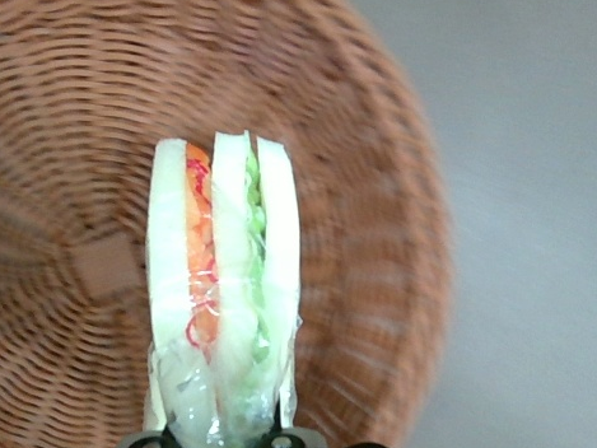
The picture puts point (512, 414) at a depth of 27.5 cm.
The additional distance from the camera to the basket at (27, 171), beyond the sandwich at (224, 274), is 8.9 cm.
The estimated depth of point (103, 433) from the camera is 23.8 cm.
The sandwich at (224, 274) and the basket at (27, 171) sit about 14.2 cm from each other.
